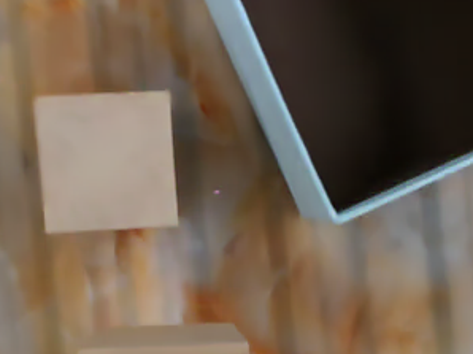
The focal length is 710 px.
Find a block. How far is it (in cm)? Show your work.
Pixel: (107, 161)
Edges: (102, 95), (110, 229)
Apparent span = sqrt((110 - 102)^2 + (229 - 95)^2) = 134 px
Real span: about 5.7 cm
Depth = focal length * real span / apparent span = 710 * 5.7 / 134 = 30.2 cm
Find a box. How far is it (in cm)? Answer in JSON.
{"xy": [407, 45], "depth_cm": 30.6}
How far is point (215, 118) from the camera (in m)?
0.364
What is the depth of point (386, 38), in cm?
30.6
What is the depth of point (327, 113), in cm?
30.6
